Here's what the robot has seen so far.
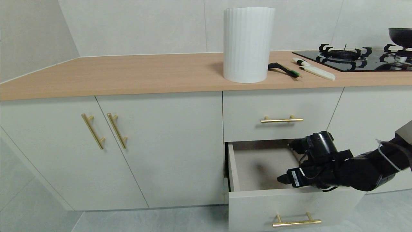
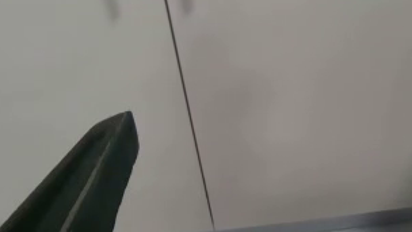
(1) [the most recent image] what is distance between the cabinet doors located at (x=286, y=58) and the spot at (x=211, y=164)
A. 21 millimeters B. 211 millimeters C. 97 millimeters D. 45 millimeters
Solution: B. 211 millimeters
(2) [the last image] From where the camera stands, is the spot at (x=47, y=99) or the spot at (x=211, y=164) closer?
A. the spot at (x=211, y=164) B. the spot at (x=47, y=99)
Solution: B. the spot at (x=47, y=99)
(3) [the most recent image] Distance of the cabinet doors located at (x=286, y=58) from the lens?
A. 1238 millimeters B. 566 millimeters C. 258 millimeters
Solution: B. 566 millimeters
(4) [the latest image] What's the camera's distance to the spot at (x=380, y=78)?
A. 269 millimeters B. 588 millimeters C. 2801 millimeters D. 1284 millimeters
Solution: B. 588 millimeters
